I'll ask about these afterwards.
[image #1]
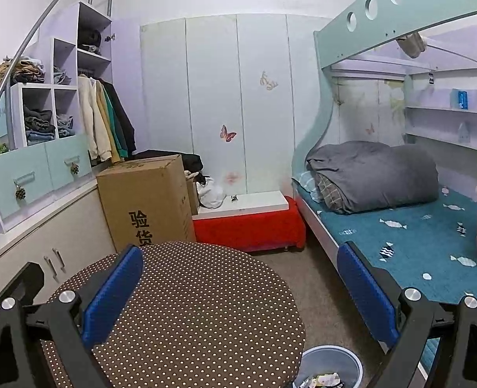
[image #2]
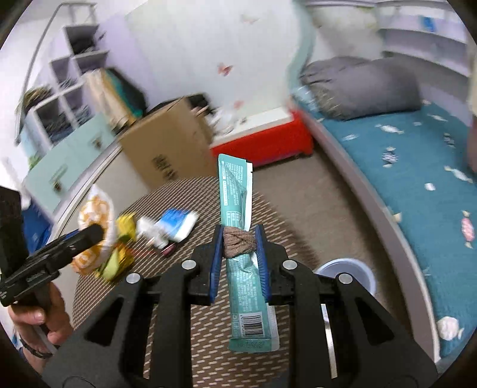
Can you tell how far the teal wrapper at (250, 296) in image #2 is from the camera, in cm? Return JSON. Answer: {"value_cm": 9}
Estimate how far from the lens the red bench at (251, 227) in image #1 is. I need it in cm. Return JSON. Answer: {"value_cm": 167}
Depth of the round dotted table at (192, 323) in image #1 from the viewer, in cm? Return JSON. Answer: {"value_cm": 39}
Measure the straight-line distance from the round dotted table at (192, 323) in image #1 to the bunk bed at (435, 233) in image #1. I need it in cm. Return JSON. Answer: {"value_cm": 123}
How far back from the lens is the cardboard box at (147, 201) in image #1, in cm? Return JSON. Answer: {"value_cm": 122}
